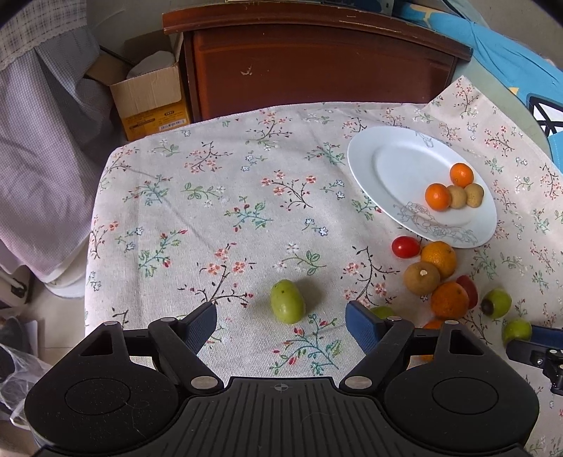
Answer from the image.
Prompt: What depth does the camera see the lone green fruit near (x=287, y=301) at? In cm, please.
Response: approximately 16.9 centimetres

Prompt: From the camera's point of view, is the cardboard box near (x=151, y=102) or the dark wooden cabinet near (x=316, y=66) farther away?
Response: the cardboard box

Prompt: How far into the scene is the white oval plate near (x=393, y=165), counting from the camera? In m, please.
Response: approximately 0.286 metres

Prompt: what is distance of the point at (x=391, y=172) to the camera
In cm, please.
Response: approximately 27.8 centimetres

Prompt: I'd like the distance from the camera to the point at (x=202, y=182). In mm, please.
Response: approximately 259 millimetres

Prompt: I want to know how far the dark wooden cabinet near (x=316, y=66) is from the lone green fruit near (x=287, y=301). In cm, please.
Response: approximately 30.9 centimetres

